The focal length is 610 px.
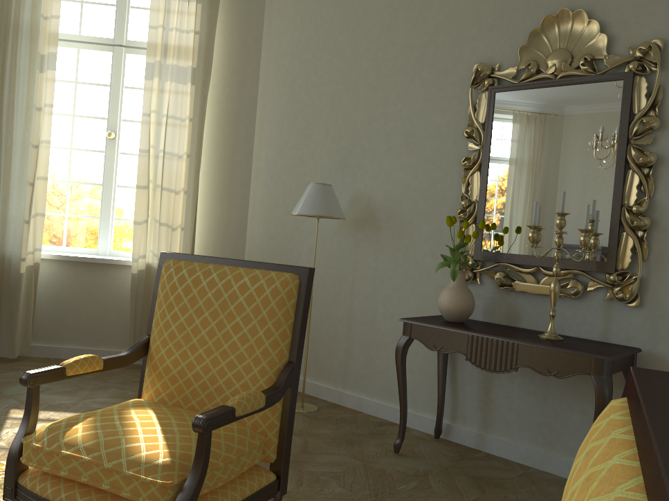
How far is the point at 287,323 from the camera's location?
209cm

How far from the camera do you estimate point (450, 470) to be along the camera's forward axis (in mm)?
3288

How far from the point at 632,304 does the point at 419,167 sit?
157 cm

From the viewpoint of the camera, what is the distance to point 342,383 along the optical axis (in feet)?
14.5

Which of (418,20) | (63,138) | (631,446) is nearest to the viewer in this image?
(631,446)

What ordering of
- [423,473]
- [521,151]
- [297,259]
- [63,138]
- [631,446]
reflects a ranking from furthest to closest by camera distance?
[63,138] > [297,259] > [521,151] > [423,473] > [631,446]

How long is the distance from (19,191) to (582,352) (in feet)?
13.9

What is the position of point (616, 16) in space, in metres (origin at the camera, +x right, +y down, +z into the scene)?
(1.50, -1.25, 3.25)

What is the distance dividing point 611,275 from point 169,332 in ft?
7.34

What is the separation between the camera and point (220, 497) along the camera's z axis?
180 centimetres

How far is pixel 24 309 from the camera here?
16.0 ft

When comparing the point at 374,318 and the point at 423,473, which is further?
the point at 374,318

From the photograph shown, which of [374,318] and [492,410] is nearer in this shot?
[492,410]

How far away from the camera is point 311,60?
4.75 m

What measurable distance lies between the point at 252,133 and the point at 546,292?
283 cm

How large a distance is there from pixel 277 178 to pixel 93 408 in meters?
2.18

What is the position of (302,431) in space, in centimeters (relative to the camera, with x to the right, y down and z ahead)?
(-19, 110, 374)

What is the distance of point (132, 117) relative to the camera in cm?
540

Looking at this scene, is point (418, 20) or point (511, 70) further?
point (418, 20)

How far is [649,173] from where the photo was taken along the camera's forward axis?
10.1ft

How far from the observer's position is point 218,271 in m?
2.23

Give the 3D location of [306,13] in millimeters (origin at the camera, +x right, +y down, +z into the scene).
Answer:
(-217, -1858, 4800)

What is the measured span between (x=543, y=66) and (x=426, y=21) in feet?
3.09
